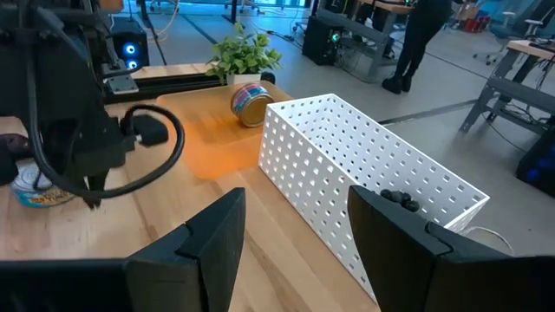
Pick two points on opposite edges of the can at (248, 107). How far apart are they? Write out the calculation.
True span ≈ 7.6 cm
Opposite edges: (238, 117), (266, 91)
Apparent span = √((266 − 238)² + (117 − 91)²) = 38 px
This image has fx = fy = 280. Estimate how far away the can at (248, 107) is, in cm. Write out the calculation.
Distance from the camera = focal length × true span / apparent span = 280 × 7.6 / 38 = 56.0 cm
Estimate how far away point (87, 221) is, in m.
0.36
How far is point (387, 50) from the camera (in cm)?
324.6
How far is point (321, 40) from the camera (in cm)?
340.0
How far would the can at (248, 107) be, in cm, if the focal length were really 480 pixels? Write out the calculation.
Distance from the camera = focal length × true span / apparent span = 480 × 7.6 / 38 = 96.0 cm
